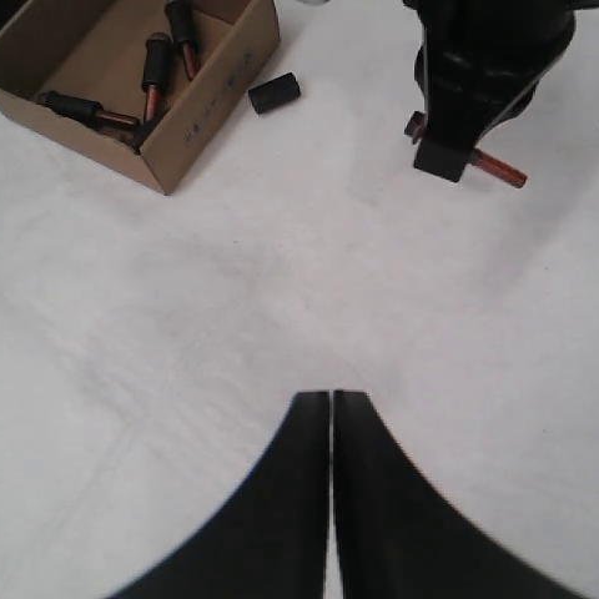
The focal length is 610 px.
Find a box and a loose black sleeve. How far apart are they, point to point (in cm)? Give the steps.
Box: at (205, 119), depth: about 41.1 cm
Loose black sleeve: at (273, 95), depth: about 42.4 cm
Offset across the image: about 4.9 cm
Depth offset = 42.4 - 41.1 = 1.3 cm
Straight-line distance = sqrt(offset across the image^2 + depth offset^2) = sqrt(4.9^2 + 1.3^2) = 5.1 cm
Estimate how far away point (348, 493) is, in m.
0.086
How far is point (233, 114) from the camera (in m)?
0.436
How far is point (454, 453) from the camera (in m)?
0.335
